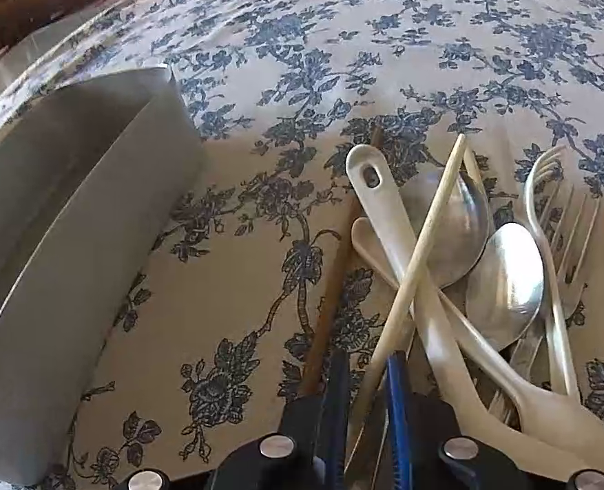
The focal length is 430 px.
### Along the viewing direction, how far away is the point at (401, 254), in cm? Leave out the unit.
14.3

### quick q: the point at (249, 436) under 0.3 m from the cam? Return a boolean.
True

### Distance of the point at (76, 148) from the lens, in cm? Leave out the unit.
26.1

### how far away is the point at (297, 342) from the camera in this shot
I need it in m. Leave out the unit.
0.149

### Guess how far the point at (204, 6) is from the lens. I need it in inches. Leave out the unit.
18.0

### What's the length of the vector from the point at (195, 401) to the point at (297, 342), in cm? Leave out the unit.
4.3

